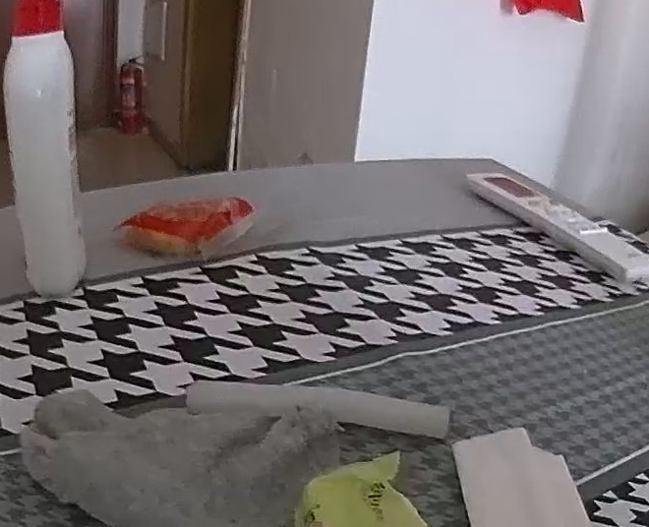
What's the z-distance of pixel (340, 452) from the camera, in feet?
0.8 ft
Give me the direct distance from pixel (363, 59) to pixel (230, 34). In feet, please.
4.9 ft
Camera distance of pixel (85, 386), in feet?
0.8 ft
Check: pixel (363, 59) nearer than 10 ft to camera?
yes
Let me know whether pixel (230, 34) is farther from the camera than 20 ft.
no
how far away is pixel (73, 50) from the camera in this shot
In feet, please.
10.9 ft
